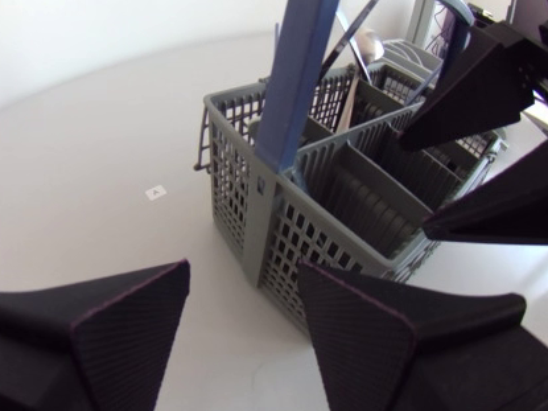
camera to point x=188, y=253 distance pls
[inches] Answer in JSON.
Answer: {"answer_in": 9.3}
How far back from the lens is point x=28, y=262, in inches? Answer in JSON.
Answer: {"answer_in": 7.7}
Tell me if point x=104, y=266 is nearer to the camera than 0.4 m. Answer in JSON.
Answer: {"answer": true}
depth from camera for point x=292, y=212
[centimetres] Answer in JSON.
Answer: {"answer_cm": 14.8}
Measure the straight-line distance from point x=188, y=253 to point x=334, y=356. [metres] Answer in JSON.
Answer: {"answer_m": 0.183}
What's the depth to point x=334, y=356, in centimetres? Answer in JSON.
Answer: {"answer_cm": 7.4}
